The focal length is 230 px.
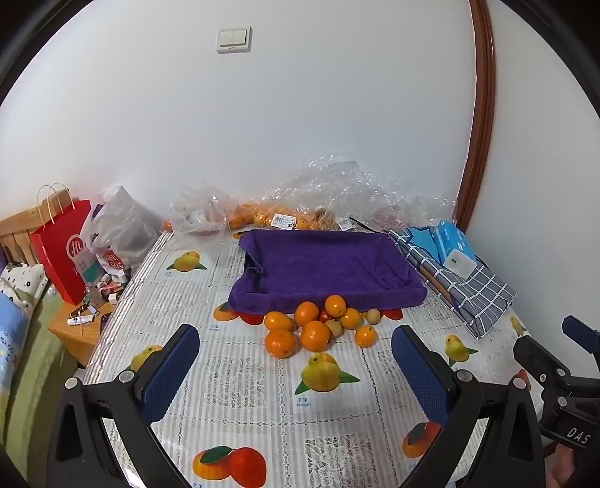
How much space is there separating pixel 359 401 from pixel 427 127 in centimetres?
74.5

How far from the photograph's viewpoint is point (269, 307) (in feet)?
1.149

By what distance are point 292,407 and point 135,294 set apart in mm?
342

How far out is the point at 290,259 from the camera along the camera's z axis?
1.573 feet

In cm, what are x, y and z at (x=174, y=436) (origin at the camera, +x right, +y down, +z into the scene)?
(-14.3, 20.6, 18.2)

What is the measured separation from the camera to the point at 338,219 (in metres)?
0.584

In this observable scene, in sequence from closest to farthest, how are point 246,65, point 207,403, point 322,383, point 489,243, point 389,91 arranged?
point 207,403 → point 322,383 → point 246,65 → point 389,91 → point 489,243

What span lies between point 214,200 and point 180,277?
0.551 feet

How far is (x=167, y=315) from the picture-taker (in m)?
0.334

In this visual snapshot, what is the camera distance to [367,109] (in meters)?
0.523

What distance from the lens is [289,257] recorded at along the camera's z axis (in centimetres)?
48.8

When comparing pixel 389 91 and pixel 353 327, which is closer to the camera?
pixel 353 327

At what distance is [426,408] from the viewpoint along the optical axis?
0.066 metres

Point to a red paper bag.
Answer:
(62, 252)

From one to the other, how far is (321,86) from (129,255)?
27.63 inches

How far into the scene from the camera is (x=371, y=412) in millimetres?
234

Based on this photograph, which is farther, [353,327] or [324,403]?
[353,327]

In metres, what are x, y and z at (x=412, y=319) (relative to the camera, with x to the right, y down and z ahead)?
(0.209, 0.106, 0.370)
